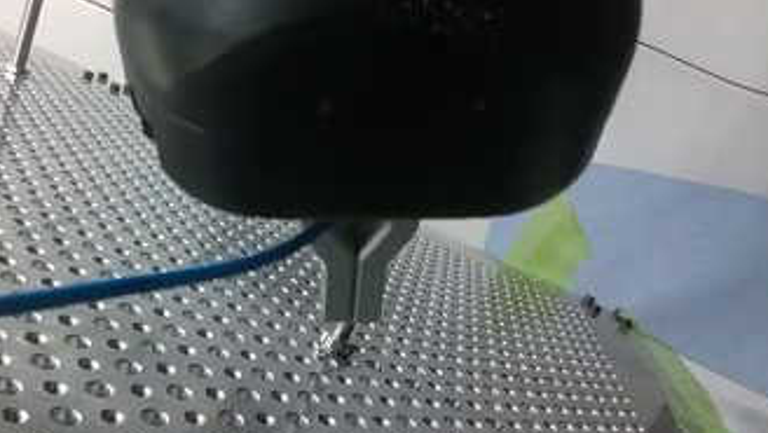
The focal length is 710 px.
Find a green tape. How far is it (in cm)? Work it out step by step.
Pixel: (549, 253)
Edges: (526, 224), (587, 258)
Size in pixels = √((587 - 526)² + (258 - 224)²) = 70 px
Actual size ≈ 6.8 cm
Depth = focal length × actual size / size in pixels = 710 × 6.8 / 70 = 69.0 cm
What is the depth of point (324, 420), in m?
0.269
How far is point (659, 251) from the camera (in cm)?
94.9
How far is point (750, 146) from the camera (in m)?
1.178
